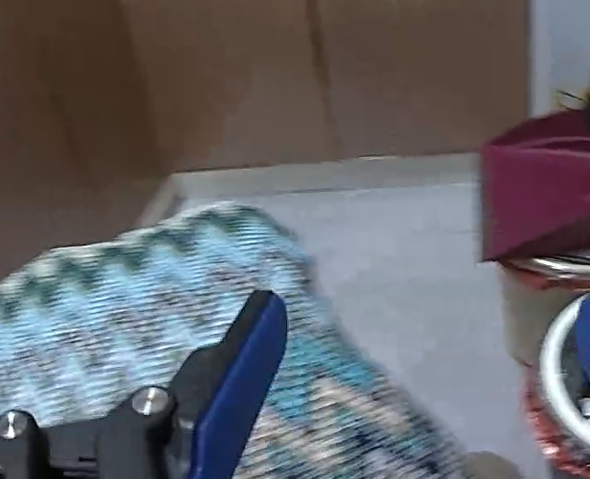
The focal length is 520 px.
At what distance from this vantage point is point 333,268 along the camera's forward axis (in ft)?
3.539

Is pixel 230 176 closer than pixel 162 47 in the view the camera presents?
No

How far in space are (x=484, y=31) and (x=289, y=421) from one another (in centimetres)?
94.1

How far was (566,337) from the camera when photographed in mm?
508

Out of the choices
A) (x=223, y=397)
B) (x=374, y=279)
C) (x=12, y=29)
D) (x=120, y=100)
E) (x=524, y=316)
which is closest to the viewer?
(x=223, y=397)

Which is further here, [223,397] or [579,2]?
[579,2]

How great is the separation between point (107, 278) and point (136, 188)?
0.819 metres

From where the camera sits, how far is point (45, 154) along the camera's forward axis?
0.873 metres

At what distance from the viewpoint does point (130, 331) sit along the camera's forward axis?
36.4 centimetres

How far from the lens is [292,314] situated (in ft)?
1.105

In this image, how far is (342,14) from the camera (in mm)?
992

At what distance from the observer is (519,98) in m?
1.037

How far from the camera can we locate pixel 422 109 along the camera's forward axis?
1.095 metres

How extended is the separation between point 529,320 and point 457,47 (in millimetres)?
606

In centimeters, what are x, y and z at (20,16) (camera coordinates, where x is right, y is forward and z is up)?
(-51.2, 76.4, 35.3)

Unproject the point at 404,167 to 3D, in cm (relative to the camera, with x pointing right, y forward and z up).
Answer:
(25.9, 120.1, 17.0)

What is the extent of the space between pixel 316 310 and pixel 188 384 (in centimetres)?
26.1
